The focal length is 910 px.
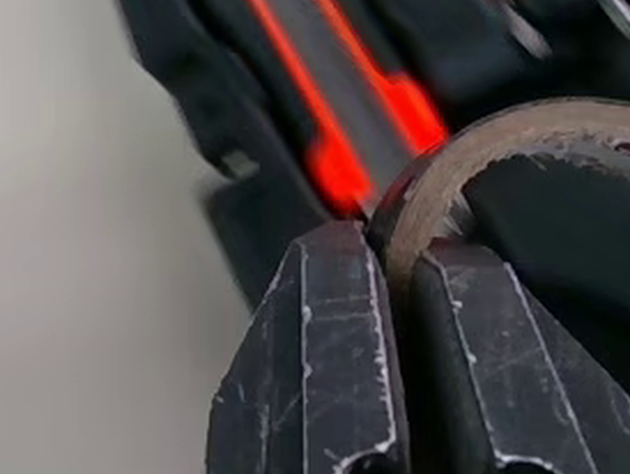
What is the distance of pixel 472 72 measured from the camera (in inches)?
7.57

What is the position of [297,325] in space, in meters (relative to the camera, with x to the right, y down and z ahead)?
(-0.001, 0.007, 0.074)

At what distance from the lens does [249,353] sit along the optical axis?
7.4cm

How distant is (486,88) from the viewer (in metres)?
0.192

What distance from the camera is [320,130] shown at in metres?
0.193

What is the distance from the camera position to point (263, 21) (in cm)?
20.6

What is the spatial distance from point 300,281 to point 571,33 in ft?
0.449

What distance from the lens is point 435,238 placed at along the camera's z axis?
0.094m

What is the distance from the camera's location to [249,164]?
0.623 ft

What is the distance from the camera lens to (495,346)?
0.072 meters

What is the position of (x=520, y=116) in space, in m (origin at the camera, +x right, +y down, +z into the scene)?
(0.022, -0.013, 0.098)

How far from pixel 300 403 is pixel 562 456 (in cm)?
1.9

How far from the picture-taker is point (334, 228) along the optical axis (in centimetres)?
9.2

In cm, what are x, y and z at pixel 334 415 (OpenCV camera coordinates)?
(0.1, 1.2, 6.4)
